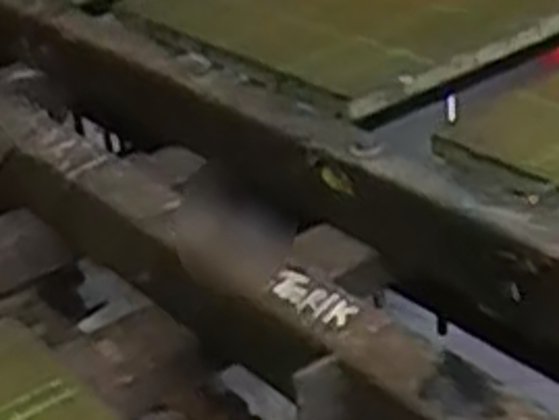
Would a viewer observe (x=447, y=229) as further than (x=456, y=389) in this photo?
Yes

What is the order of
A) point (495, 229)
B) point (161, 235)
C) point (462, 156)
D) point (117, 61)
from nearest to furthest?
point (495, 229), point (161, 235), point (462, 156), point (117, 61)

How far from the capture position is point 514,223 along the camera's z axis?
2.134 ft

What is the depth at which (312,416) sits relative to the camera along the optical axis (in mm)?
575

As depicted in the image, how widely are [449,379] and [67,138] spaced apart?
39.0cm

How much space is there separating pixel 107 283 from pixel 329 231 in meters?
0.197

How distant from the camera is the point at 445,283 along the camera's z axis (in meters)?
0.722

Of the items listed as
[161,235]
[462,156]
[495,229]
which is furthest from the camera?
[462,156]

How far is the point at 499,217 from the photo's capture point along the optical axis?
0.661 metres

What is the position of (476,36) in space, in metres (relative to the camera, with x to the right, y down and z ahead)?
(0.176, -0.155, 1.065)

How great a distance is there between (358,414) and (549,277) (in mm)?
134

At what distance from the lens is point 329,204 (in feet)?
2.599

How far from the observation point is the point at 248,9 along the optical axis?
1.130 m

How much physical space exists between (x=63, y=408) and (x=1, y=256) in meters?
0.235

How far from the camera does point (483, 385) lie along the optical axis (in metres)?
0.532

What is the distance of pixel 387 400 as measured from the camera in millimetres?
558

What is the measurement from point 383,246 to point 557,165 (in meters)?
0.139

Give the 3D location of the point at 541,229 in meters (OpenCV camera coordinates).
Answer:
(0.142, 0.011, 0.645)

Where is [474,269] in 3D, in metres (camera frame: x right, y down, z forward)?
(0.113, 0.034, 0.689)

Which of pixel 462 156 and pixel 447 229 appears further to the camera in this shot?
pixel 462 156

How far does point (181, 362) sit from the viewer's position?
0.702m

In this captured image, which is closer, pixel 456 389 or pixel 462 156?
pixel 456 389

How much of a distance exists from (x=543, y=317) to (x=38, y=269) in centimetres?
37.2
